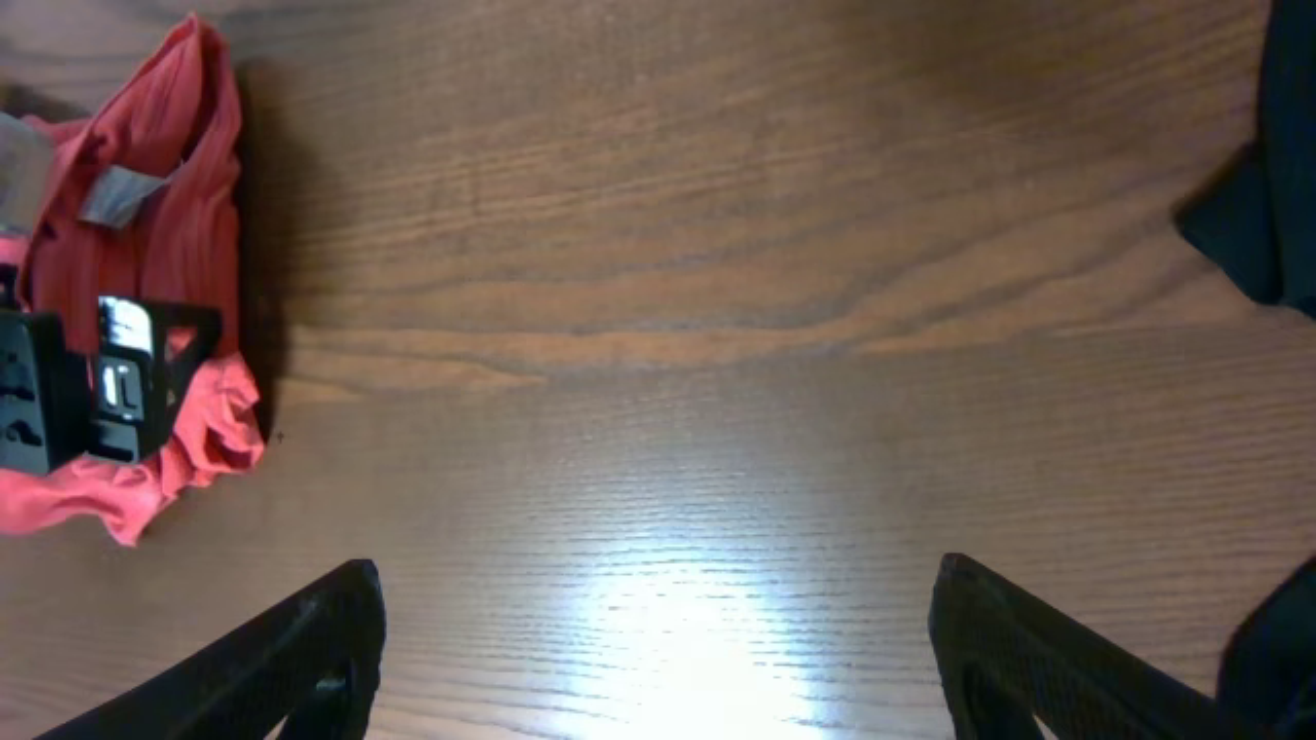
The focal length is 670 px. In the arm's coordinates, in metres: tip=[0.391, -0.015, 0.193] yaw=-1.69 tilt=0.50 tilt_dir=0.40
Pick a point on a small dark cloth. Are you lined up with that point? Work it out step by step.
Small dark cloth: at (1245, 223)
Spot straight below the gripper: (775, 447)
Offset right in the image ≈ 0.167 m
Offset up in the image ≈ 0.087 m
Image right, in the arm's axes = (cos(yaw), sin(yaw)) = (cos(-1.69), sin(-1.69)) = (-0.119, -0.993)
Image up, in the arm's axes = (-sin(yaw), cos(yaw)) = (0.993, -0.119)
Move = offset right · image right + offset up · image up = 0.167 · (-0.119, -0.993) + 0.087 · (0.993, -0.119) = (0.067, -0.176) m
Target = tip + move = (0.391, -0.015) + (0.067, -0.176) = (0.458, -0.191) m
Length of the move = √(0.067² + (-0.176)²) = 0.188 m
Lined up (within 0.02 m)? 0.188 ≥ 0.02, so no
